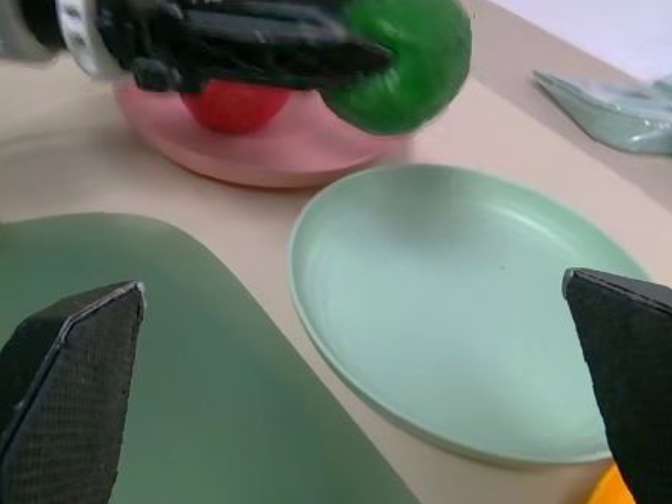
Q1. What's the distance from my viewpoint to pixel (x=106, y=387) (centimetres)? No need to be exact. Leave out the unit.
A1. 8

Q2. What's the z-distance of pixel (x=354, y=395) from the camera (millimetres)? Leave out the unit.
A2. 261

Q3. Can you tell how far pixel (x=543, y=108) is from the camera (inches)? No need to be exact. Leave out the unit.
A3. 20

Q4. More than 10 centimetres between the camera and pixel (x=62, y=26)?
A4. yes

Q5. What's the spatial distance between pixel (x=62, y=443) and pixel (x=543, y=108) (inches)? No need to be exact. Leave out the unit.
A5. 20

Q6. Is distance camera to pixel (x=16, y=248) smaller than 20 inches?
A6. yes

